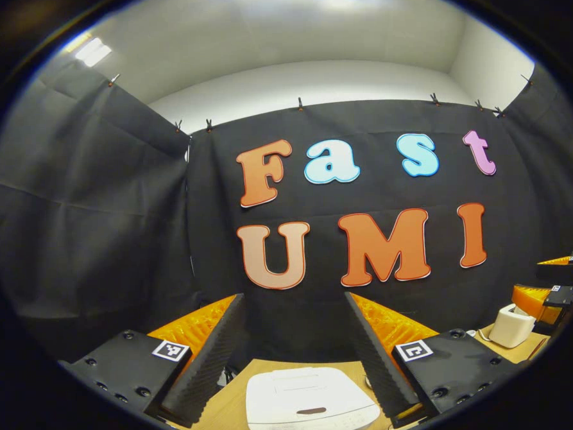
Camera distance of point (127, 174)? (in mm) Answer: approx. 641 mm
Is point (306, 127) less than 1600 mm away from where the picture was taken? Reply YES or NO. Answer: YES
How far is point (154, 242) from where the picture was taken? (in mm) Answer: approx. 732 mm
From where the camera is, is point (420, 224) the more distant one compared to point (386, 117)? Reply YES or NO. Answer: NO
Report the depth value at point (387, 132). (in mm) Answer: approx. 785 mm
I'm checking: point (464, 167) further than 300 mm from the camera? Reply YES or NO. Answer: YES
